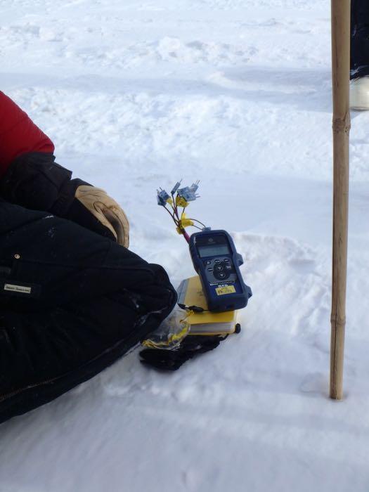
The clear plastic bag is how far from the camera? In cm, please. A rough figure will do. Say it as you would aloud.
one hundred sixty-five centimetres
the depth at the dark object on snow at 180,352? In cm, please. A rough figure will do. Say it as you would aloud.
one hundred sixty-five centimetres
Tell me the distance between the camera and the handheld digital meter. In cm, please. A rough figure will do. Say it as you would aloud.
one hundred seventy-four centimetres
